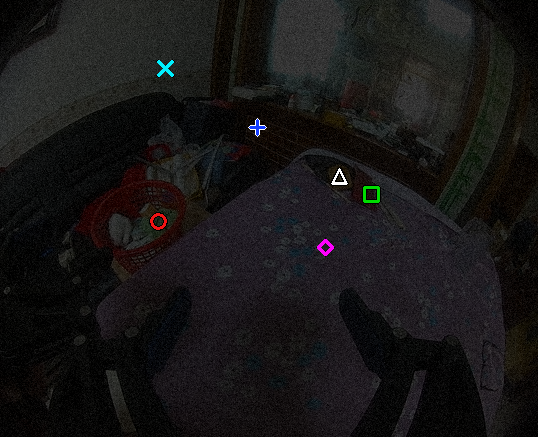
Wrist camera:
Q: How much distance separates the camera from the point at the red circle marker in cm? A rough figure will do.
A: 37 cm.
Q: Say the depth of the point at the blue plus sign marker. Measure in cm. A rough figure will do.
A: 111 cm.
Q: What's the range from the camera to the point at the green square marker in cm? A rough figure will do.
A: 52 cm.
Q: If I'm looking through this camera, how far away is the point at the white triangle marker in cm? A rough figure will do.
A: 52 cm.
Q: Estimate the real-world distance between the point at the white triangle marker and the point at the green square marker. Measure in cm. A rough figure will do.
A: 11 cm.
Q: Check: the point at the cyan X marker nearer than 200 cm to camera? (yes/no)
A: Yes.
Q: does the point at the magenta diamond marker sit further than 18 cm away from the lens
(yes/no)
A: Yes.
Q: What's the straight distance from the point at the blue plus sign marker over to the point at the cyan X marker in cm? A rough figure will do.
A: 85 cm.
